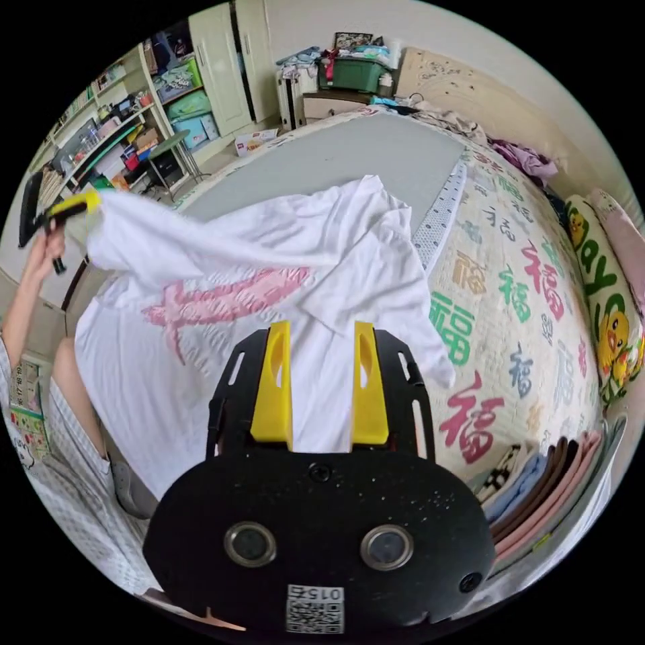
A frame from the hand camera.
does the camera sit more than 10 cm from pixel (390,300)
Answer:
yes
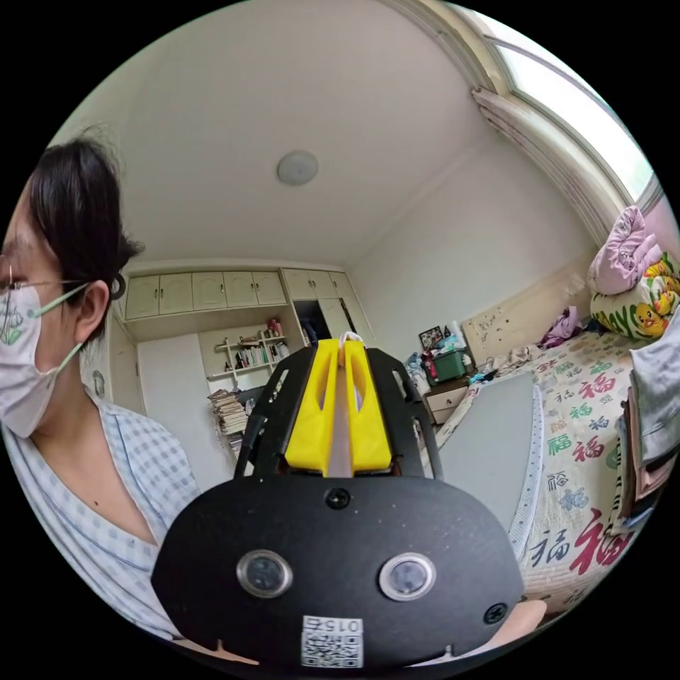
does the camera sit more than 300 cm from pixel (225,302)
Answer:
no
